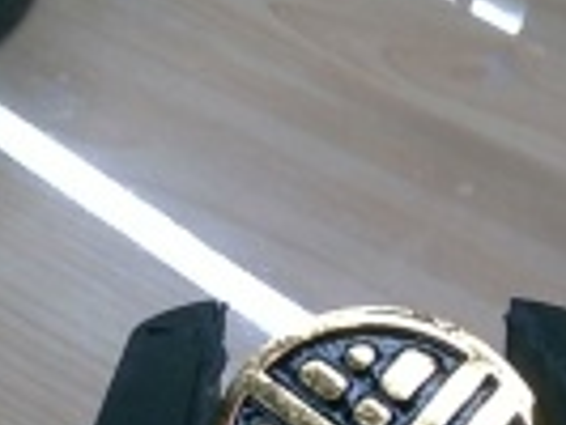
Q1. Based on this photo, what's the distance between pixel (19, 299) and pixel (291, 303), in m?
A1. approximately 0.062 m

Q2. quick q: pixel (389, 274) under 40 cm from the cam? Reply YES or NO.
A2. YES

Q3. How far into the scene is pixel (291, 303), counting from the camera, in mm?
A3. approximately 202 mm

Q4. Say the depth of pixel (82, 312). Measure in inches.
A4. approximately 8.1 in

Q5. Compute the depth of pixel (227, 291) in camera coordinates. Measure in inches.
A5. approximately 8.1 in

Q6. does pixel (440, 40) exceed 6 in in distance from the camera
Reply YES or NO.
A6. YES

